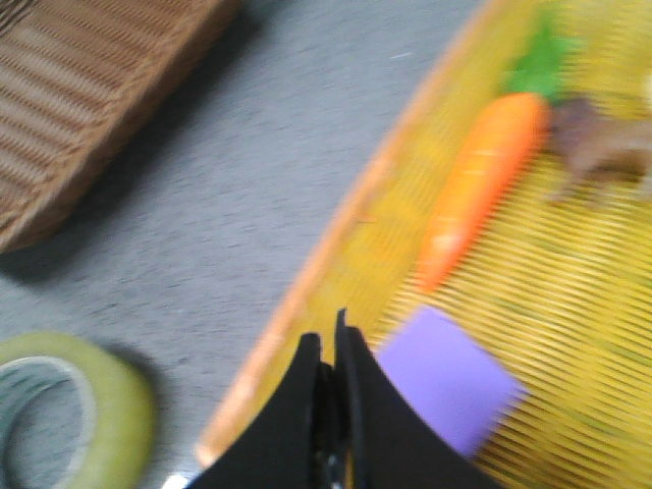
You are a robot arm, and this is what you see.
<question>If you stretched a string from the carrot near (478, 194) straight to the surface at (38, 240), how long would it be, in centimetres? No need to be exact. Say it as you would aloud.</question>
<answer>twenty-nine centimetres</answer>
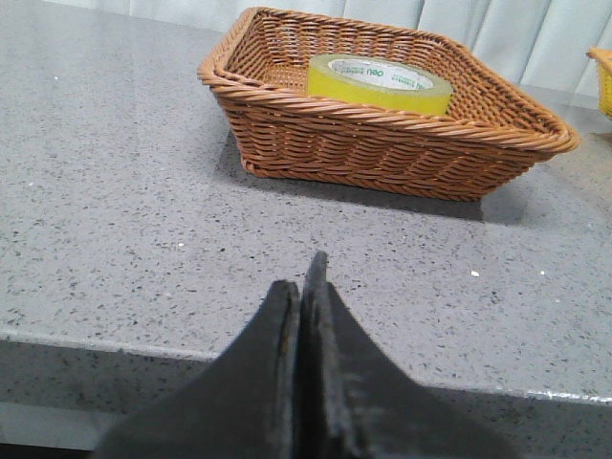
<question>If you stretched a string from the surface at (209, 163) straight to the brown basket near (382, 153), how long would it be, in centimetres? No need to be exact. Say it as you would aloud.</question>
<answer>twelve centimetres</answer>
